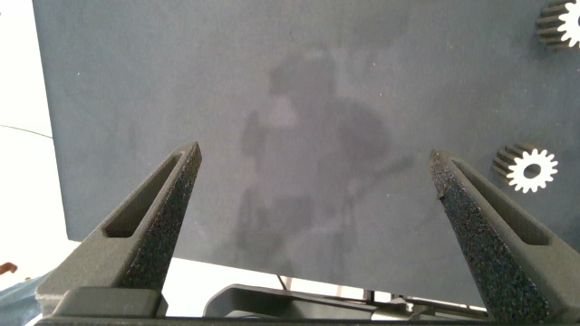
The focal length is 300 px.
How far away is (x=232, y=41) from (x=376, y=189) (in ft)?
0.675

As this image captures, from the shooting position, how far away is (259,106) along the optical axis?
290 mm

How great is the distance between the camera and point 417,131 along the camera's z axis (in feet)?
0.945

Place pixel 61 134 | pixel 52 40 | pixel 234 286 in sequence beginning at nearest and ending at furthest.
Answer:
pixel 52 40 < pixel 61 134 < pixel 234 286

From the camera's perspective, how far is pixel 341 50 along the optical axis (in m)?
0.269

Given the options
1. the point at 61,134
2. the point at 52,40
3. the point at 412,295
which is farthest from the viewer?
the point at 412,295

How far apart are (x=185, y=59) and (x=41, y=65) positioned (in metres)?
0.148

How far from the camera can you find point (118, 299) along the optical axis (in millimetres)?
61

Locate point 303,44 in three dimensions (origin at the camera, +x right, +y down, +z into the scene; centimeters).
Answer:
(1.2, -10.8, 26.9)

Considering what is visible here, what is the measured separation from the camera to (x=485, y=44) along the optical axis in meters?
0.260

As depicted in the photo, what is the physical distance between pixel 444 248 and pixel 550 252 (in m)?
0.283

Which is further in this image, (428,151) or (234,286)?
(234,286)

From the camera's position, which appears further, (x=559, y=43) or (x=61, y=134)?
(x=61, y=134)

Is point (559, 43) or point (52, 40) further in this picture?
point (52, 40)

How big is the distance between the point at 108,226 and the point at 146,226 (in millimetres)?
10

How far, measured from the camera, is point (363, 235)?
1.078ft

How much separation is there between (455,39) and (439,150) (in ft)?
0.639

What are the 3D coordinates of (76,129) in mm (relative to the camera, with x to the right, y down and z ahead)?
(-226, -36, 309)

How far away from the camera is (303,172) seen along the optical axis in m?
0.310

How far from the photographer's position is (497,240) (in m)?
0.081

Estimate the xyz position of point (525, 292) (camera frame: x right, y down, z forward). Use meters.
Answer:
(0.057, 0.031, 0.070)

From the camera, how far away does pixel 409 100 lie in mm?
279

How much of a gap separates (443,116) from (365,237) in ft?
0.496
